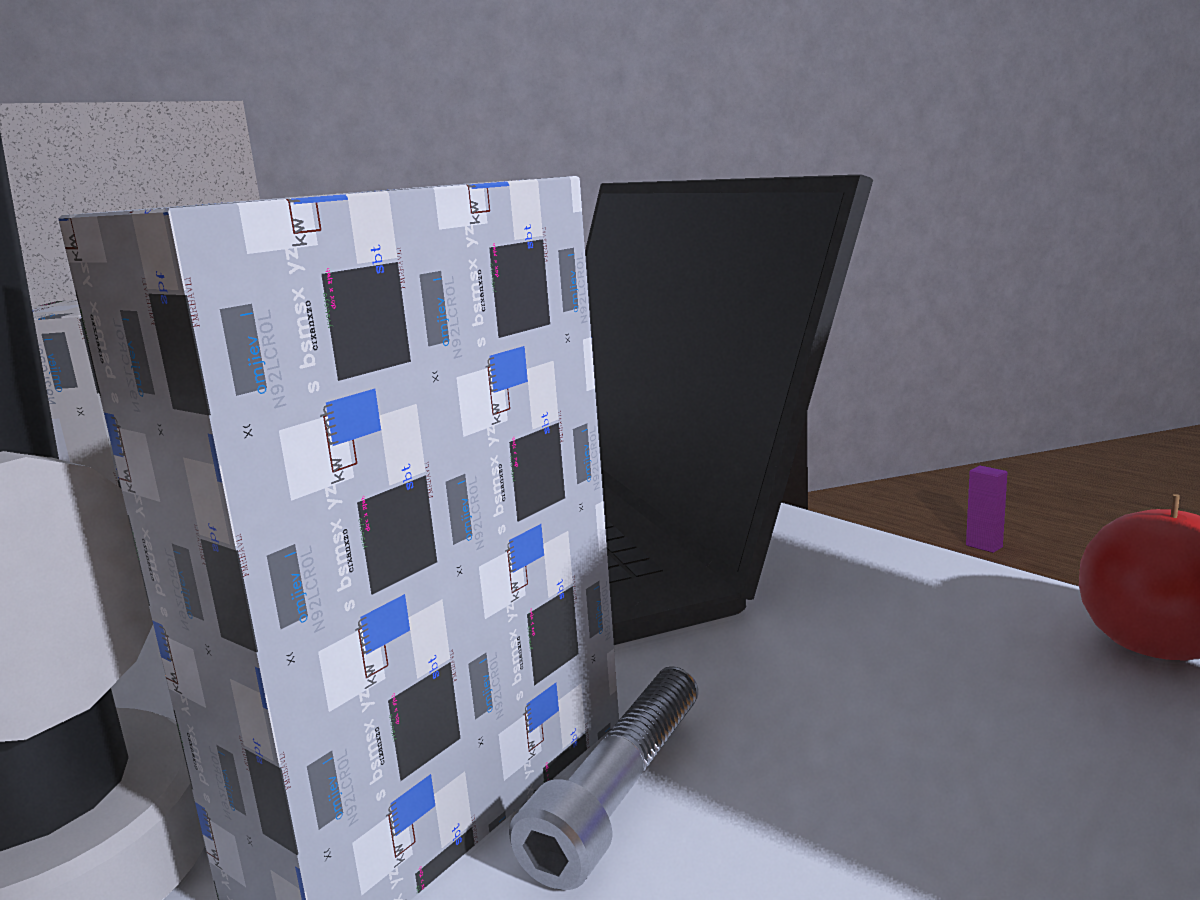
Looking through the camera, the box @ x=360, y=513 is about two hundred seventy millimetres away.
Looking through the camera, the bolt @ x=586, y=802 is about three hundred six millimetres away.
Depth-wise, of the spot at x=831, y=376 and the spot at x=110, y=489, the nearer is the spot at x=110, y=489.
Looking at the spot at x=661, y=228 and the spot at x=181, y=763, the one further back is the spot at x=661, y=228.
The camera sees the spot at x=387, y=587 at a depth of two hundred eighty-two millimetres.
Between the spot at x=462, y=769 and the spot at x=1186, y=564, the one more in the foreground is the spot at x=462, y=769.
